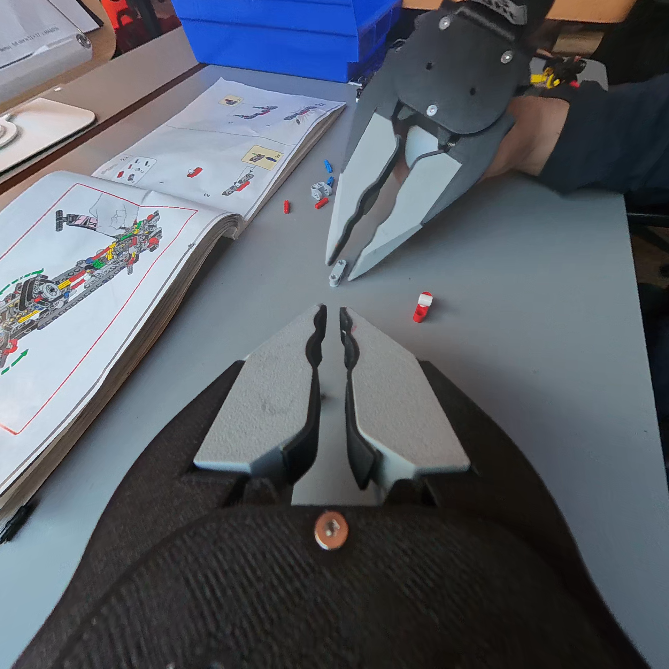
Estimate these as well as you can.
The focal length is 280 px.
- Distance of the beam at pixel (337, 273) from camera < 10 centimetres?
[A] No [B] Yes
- A
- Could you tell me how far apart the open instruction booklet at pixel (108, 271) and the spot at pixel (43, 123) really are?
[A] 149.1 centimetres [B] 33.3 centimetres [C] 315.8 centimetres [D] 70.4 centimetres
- B
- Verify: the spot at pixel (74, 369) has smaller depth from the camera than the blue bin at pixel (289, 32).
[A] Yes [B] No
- A
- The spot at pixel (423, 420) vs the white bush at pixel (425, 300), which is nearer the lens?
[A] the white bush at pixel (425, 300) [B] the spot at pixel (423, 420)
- B
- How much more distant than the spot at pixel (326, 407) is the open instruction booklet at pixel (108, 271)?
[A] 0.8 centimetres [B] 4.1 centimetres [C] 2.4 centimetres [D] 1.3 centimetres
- B
